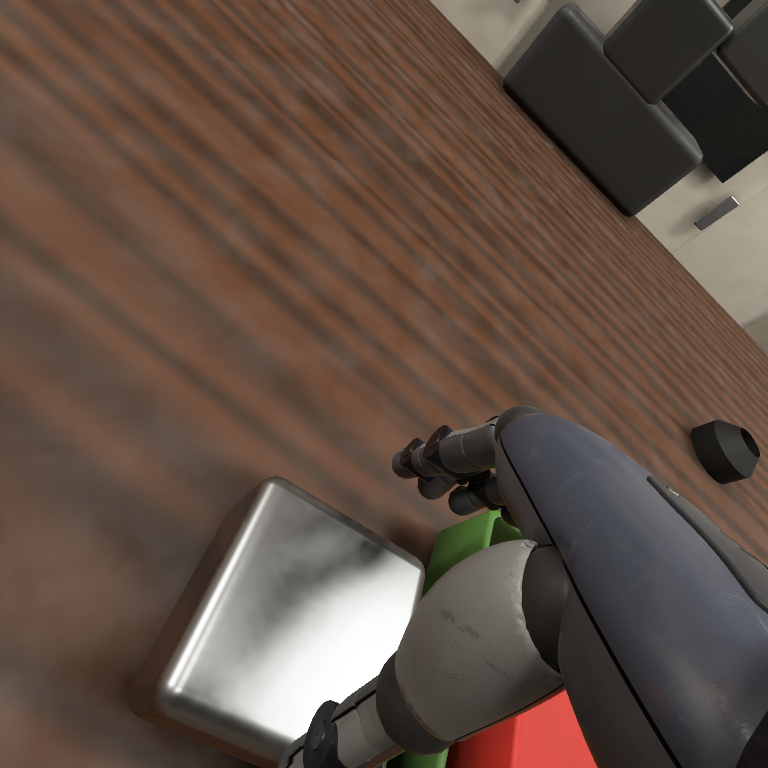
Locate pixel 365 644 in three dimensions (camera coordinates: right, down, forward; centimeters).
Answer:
(-0.7, 10.2, 18.3)

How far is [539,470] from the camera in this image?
108 mm

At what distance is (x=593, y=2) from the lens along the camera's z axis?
3.283 meters

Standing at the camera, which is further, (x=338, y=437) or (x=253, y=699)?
(x=338, y=437)

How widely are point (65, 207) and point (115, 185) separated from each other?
0.038 meters

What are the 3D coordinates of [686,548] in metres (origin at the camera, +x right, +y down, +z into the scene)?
(0.051, 0.028, 0.079)

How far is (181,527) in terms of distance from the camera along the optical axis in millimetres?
218

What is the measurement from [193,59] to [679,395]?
71.8 cm

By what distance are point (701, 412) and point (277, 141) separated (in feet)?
2.248

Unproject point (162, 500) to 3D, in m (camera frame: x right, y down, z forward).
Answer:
(-0.103, 0.054, 0.218)

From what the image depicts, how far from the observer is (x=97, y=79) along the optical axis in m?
0.325

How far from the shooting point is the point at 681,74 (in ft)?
2.737

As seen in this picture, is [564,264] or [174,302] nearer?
[174,302]

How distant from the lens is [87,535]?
0.196m

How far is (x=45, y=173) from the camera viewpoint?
0.266 meters

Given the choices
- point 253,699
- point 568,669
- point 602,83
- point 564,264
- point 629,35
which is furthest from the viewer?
point 602,83

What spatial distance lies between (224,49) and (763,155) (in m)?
2.844

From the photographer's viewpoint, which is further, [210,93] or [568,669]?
[210,93]

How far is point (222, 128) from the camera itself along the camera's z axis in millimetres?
377

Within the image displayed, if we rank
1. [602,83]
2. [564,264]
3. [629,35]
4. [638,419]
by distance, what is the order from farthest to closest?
[602,83], [629,35], [564,264], [638,419]

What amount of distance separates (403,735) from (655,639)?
6.5 cm

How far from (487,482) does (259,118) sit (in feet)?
1.245

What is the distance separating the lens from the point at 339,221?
1.335ft
